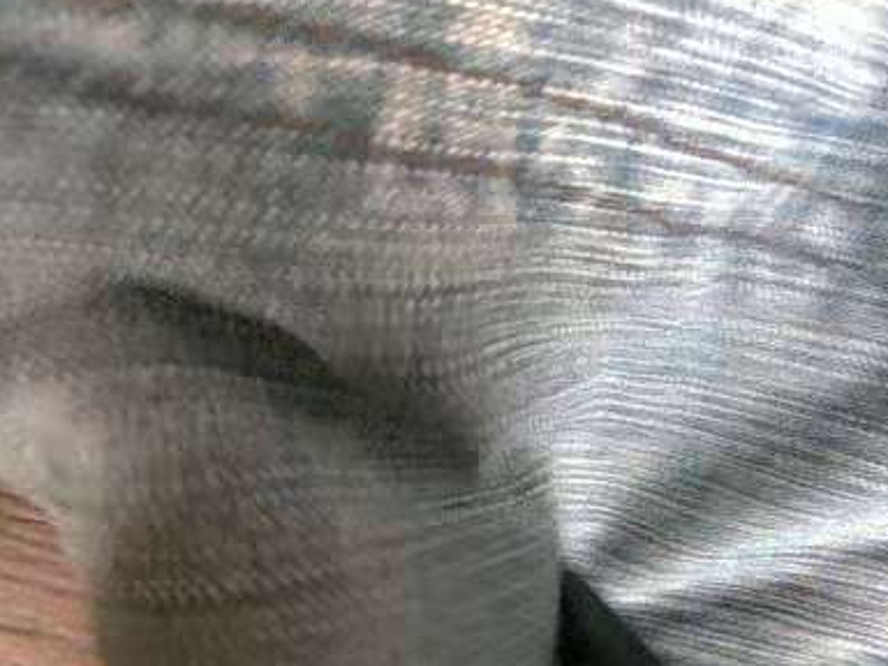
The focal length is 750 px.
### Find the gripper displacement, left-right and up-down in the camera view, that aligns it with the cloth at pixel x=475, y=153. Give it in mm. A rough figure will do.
right by 11 mm / up by 50 mm

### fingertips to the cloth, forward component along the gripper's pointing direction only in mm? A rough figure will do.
39 mm

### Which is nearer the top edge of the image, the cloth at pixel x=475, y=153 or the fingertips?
the cloth at pixel x=475, y=153

